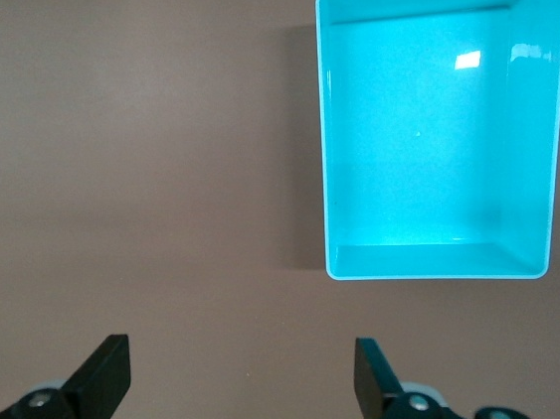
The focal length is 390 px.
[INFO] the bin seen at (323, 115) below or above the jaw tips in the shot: above
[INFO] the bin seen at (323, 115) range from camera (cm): 41.8
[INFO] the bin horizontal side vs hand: right
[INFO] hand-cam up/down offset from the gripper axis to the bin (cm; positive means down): -12.8
